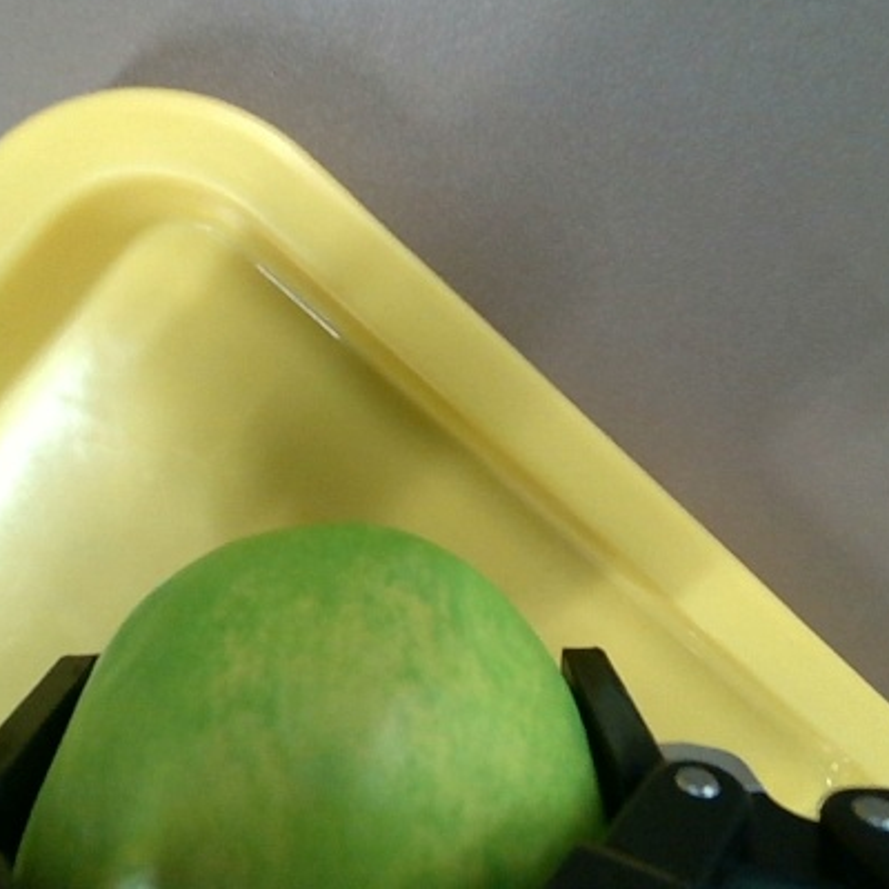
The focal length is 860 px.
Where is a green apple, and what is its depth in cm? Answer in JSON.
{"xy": [327, 710], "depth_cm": 10.2}
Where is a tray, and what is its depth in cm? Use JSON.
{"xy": [150, 350], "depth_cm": 16.8}
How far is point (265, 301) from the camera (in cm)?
16.6
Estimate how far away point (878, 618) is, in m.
0.203
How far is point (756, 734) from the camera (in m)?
0.202
